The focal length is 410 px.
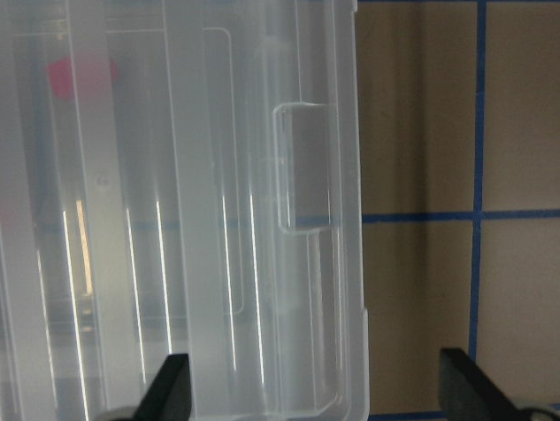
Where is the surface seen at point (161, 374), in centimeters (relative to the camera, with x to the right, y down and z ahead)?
(-3.7, 5.1, 12.9)

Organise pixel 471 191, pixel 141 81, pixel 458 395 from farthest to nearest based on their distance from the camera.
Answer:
pixel 471 191 → pixel 141 81 → pixel 458 395

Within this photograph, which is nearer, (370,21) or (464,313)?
(370,21)

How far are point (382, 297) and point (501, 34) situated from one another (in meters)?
0.322

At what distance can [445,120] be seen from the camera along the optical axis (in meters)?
0.459

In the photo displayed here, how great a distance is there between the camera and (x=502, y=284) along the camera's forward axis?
1.582ft

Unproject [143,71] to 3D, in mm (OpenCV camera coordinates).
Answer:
(-143, -146, 433)

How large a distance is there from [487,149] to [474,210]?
0.071 meters

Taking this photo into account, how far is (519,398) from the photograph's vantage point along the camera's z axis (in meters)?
0.496

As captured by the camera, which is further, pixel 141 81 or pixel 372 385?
pixel 372 385

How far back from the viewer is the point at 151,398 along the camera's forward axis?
115 millimetres

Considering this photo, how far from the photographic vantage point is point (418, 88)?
45.4cm

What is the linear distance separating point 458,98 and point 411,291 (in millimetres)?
223

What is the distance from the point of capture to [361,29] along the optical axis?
0.444 metres

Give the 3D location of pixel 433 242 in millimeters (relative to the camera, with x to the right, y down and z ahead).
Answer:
(176, 37, 473)

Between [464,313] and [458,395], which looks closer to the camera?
[458,395]

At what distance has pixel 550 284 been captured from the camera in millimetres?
485

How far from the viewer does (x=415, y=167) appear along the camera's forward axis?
1.519 feet

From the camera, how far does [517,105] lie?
461mm

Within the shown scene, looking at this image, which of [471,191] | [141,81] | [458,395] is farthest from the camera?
[471,191]

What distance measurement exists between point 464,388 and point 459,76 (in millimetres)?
413

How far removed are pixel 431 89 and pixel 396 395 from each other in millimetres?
357

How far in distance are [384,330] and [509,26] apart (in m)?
0.369
